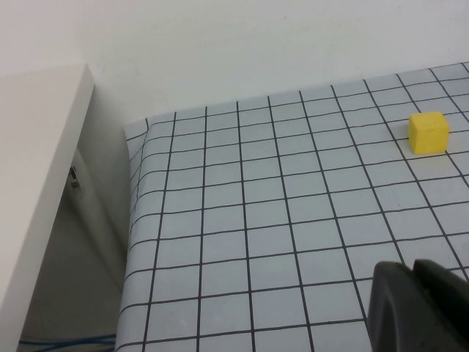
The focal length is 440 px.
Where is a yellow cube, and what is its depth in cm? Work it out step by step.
Location: (429, 127)
Endpoints: (428, 112), (428, 152)
Apparent size = 152 - 112 = 40 px
Real size ~ 5.2 cm
Distance from the camera = focal length * real size / apparent size = 440 * 5.2 / 40 = 57.2 cm
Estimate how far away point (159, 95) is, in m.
0.73
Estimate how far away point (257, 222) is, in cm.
53.0
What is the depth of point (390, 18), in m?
0.68
